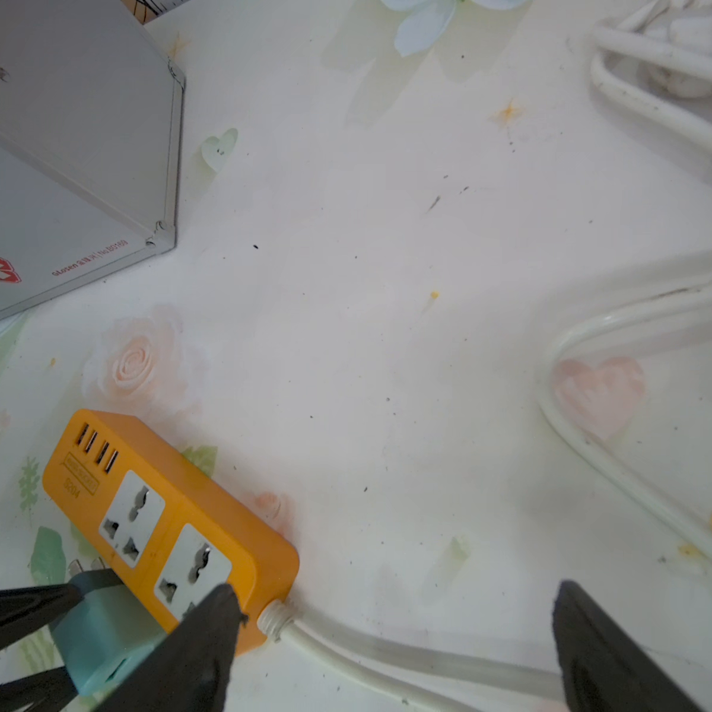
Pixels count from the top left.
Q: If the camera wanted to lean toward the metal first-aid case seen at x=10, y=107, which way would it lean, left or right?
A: Left
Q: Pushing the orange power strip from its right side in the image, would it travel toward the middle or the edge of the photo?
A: The edge
